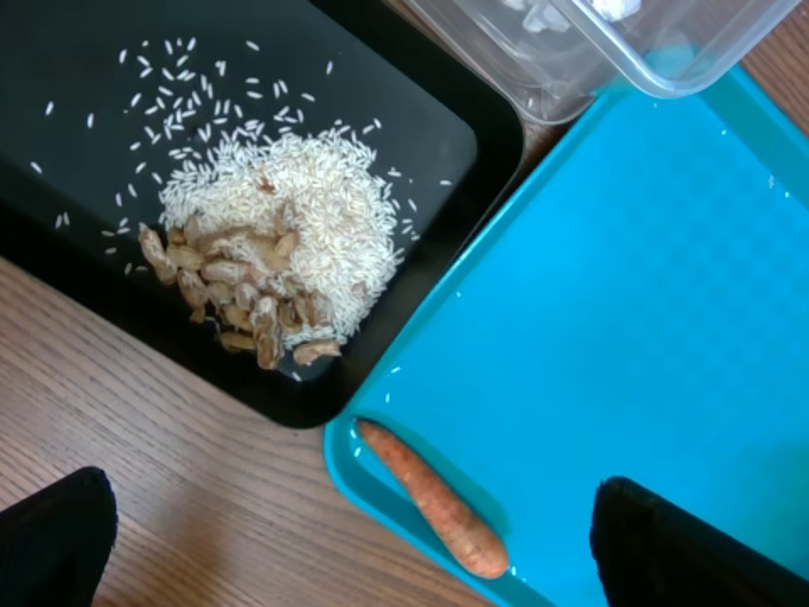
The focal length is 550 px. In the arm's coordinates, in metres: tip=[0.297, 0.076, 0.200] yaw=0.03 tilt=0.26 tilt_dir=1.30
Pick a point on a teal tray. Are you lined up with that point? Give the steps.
Teal tray: at (648, 338)
Going straight down, the gripper lands at: (324, 292)
Offset right in the image ≈ 0.186 m
Offset up in the image ≈ -0.030 m
Image right, in the arm's axes = (cos(yaw), sin(yaw)) = (cos(0.03), sin(0.03)) = (1.000, 0.030)
Image up, in the arm's axes = (-sin(yaw), cos(yaw)) = (-0.030, 1.000)
Move = offset right × image right + offset up × image up = 0.186 × (1.000, 0.030) + (-0.030) × (-0.030, 1.000) = (0.187, -0.024) m
New position = tip + move = (0.297, 0.076) + (0.187, -0.024) = (0.484, 0.052) m
Length of the move = √(0.187² + (-0.024)²) = 0.189 m
Lined up (within 0.02 m)? 0.189 ≥ 0.02, so no
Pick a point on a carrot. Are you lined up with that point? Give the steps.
Carrot: at (476, 547)
Going straight down, the gripper lands at: (324, 292)
Offset right in the image ≈ 0.084 m
Offset up in the image ≈ -0.143 m
Image right, in the arm's axes = (cos(yaw), sin(yaw)) = (cos(0.03), sin(0.03)) = (1.000, 0.030)
Image up, in the arm's axes = (-sin(yaw), cos(yaw)) = (-0.030, 1.000)
Move = offset right × image right + offset up × image up = 0.084 × (1.000, 0.030) + (-0.143) × (-0.030, 1.000) = (0.088, -0.140) m
New position = tip + move = (0.297, 0.076) + (0.088, -0.140) = (0.385, -0.064) m
Length of the move = √(0.088² + (-0.140)²) = 0.165 m
Lined up (within 0.02 m)? 0.165 ≥ 0.02, so no
